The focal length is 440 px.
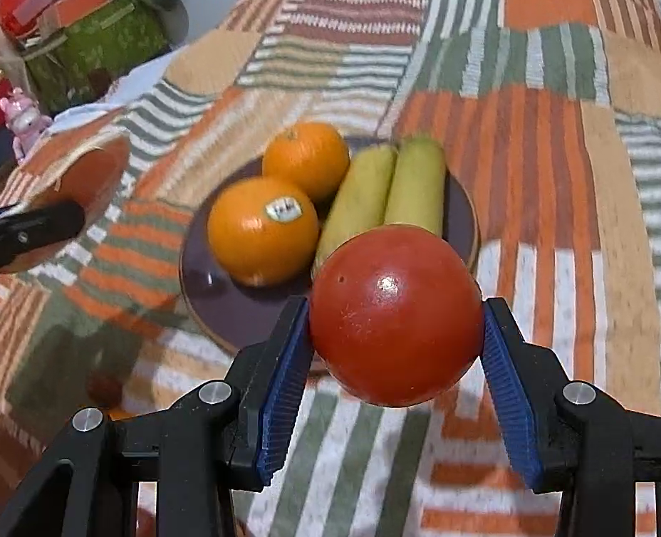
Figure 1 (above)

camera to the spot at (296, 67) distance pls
~473 mm

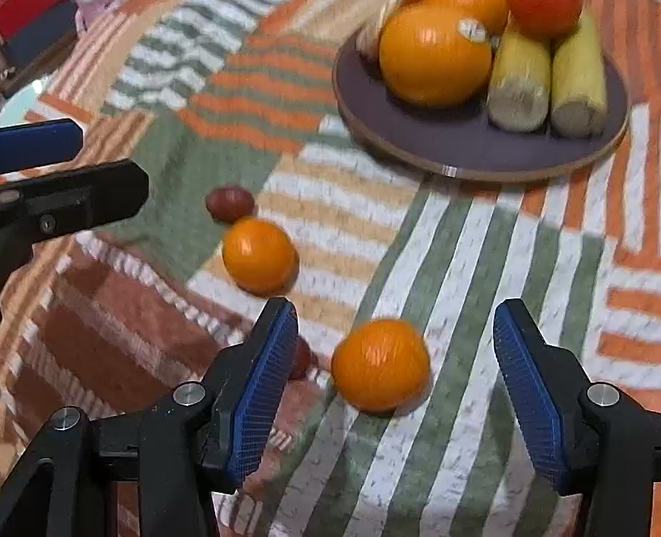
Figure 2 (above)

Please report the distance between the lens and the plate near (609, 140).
~202 mm

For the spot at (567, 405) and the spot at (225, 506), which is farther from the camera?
the spot at (225, 506)

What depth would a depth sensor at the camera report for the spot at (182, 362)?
~177 mm

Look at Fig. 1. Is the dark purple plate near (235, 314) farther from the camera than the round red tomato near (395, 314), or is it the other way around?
the dark purple plate

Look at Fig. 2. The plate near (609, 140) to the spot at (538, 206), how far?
~63 mm

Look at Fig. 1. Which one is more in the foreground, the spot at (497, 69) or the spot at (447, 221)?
the spot at (447, 221)

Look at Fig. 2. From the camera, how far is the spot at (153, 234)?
~233 mm

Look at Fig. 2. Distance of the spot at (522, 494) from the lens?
~140 mm

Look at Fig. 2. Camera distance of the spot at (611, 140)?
~201 mm

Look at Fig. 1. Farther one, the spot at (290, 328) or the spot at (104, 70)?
the spot at (104, 70)

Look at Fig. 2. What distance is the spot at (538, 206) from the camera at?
~204 mm

